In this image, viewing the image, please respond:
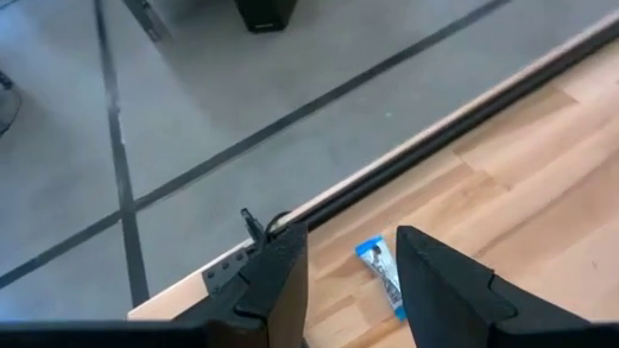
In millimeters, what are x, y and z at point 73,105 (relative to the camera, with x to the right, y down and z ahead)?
(-1553, -453, 2546)

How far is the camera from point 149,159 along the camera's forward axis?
200.2 centimetres

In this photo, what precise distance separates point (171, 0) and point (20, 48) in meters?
1.462

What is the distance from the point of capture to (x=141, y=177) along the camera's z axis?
1.945 m

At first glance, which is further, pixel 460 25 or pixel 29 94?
pixel 29 94

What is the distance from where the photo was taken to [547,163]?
1.480ft

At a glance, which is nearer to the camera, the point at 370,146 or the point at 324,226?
the point at 324,226

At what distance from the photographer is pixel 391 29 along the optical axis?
208.2 centimetres

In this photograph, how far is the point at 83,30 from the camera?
10.418 feet

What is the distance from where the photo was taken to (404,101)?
173.7 cm

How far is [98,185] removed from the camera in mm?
2000

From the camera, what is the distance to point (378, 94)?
1.813m

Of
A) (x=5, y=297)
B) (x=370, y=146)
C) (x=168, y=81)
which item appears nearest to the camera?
(x=370, y=146)

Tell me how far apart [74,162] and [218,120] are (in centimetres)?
88.6

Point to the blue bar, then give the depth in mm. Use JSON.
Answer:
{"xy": [380, 271], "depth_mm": 411}

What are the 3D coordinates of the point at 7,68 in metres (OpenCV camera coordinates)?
(-2.467, -0.865, 3.172)

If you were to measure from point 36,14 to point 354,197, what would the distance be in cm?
445.5

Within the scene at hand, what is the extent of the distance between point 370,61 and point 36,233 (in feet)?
6.211
